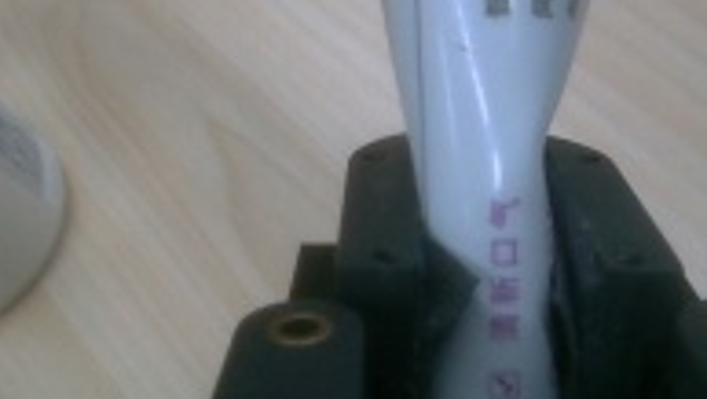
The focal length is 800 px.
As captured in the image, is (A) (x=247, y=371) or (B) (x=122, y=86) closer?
(A) (x=247, y=371)

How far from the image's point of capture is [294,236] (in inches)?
9.10

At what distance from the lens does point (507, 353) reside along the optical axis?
8.1 cm

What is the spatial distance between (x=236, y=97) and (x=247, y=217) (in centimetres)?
4.1

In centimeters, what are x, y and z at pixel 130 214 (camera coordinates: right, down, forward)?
(-6.7, 0.4, 24.5)

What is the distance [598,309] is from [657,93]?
168mm

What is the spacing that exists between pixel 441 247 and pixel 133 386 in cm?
16.6

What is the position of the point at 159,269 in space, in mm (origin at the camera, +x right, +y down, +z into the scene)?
(-56, 20, 237)

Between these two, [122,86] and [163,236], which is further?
[122,86]

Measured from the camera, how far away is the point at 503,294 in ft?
0.264

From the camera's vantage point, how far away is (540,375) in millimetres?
81

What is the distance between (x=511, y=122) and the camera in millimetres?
78

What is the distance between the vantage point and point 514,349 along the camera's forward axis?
81 mm

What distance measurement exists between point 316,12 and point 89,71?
79 mm

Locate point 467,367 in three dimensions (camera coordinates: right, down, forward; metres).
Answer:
(0.012, 0.017, 0.081)

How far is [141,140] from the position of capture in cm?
25.4

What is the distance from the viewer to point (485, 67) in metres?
0.077

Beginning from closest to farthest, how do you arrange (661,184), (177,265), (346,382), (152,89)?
(346,382)
(661,184)
(177,265)
(152,89)

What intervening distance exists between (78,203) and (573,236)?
20.3 centimetres

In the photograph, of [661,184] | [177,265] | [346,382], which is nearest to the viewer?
[346,382]

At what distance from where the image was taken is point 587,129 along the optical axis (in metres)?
0.223

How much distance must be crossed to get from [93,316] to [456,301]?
178mm
